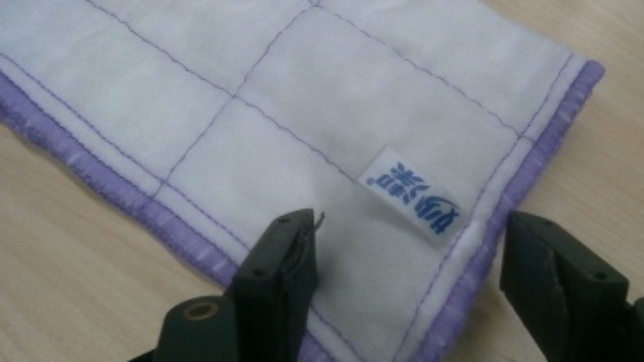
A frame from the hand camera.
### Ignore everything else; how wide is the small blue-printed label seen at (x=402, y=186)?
12 millimeters, roughly.

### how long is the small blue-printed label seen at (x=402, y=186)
Maybe 28 millimeters.

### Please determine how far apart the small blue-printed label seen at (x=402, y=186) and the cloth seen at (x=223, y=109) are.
Looks like 67 millimeters.

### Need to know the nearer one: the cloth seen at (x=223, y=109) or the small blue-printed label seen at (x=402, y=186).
Going with the small blue-printed label.

